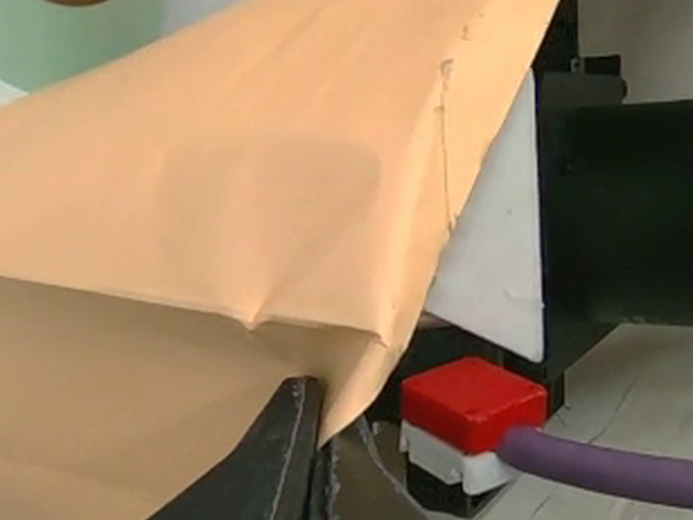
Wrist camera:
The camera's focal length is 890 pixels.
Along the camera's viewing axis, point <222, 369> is 154 millimeters out.
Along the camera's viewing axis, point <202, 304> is 145 millimeters out.
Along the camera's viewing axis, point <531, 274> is 155 millimeters out.
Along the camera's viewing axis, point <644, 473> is 128 millimeters out.
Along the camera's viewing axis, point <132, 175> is 171 millimeters out.
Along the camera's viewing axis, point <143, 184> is 169 millimeters out.
